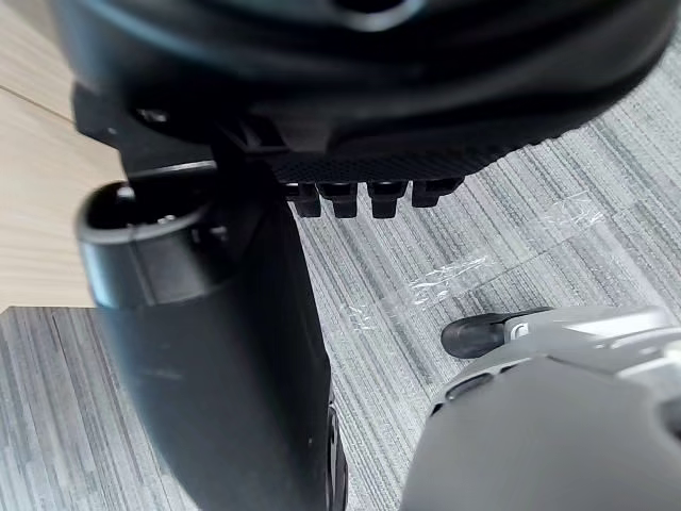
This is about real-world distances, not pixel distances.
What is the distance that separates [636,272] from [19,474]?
1.538m

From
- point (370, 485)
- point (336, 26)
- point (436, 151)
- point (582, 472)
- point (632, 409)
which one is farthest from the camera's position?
point (370, 485)

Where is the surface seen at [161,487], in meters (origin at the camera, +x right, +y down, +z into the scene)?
(-0.421, 0.511, 0.718)

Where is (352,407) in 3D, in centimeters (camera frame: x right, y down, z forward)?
(1.0, 29.0, 63.5)

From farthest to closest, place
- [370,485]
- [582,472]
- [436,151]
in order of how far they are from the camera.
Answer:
[370,485], [582,472], [436,151]

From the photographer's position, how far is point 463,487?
138mm

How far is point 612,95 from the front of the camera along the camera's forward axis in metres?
0.053

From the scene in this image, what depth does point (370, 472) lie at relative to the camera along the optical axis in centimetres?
61.2

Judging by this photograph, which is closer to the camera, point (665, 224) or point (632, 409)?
point (632, 409)

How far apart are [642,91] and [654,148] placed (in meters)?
0.110

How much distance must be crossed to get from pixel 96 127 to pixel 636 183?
730mm

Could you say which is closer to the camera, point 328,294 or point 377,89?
point 377,89

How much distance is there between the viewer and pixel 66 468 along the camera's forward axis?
80.1 cm

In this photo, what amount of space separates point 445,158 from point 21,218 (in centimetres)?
50.5

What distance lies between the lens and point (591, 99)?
0.050 meters

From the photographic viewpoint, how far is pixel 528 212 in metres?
0.582

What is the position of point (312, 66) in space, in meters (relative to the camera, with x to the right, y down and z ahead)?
(-0.005, -0.026, 0.043)

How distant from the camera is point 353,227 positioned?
67.4cm

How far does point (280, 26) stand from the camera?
0.039 m

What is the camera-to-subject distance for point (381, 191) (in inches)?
4.48

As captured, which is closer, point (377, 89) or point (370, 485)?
point (377, 89)

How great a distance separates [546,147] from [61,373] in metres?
1.259

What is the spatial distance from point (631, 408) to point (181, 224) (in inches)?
7.05
